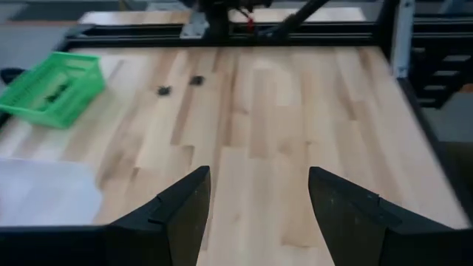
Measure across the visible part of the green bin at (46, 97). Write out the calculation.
Physical size ≈ 15.3 cm
Edges: (26, 119), (84, 55)
Size in pixels = sqrt((84 - 26)^2 + (119 - 55)^2) = 86 px
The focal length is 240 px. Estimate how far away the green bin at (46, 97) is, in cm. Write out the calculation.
Distance = focal length * physical size / size in pixels = 240 * 15.3 / 86 = 42.7 cm
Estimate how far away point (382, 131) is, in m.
0.38
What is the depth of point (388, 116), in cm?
40.0
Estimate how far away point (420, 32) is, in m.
0.52
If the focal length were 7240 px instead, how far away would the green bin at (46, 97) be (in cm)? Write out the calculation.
Distance = focal length * physical size / size in pixels = 7240 * 15.3 / 86 = 1288.0 cm
